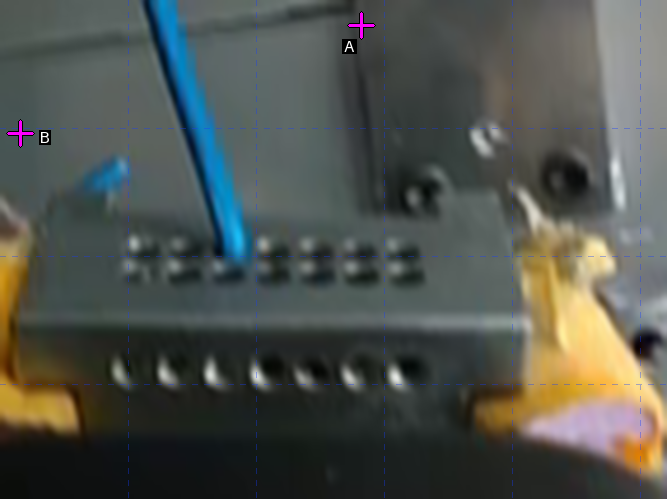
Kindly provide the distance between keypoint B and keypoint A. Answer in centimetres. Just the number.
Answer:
8.5
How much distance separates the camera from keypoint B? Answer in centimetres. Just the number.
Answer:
33.3
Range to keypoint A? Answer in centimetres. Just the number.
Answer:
32.0
